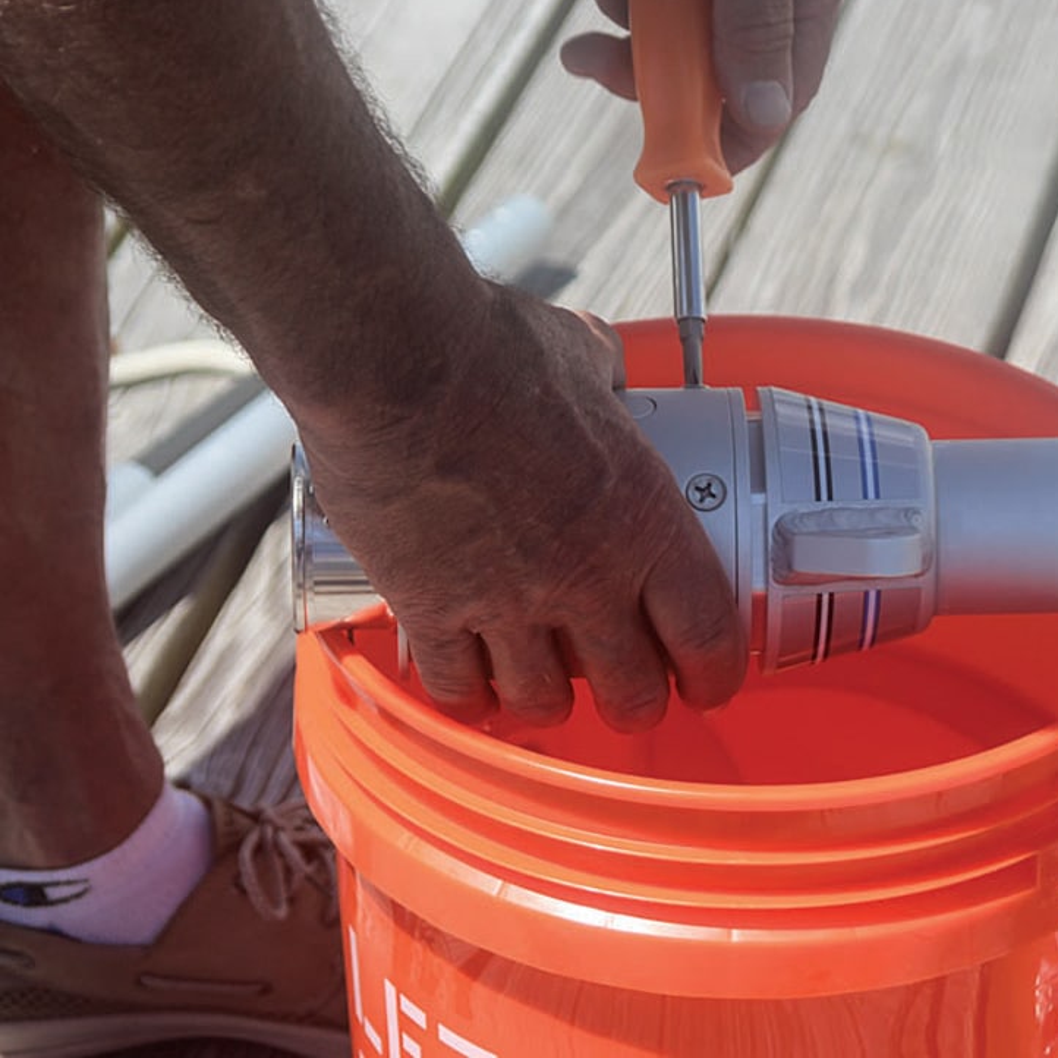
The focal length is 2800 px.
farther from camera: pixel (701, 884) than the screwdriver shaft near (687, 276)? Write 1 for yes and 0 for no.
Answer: 0
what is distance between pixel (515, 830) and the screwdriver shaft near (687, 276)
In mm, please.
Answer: About 204 millimetres
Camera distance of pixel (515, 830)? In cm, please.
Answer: About 76.7 centimetres
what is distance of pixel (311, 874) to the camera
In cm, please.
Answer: About 106.4 centimetres
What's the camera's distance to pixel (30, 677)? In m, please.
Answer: About 0.993 metres
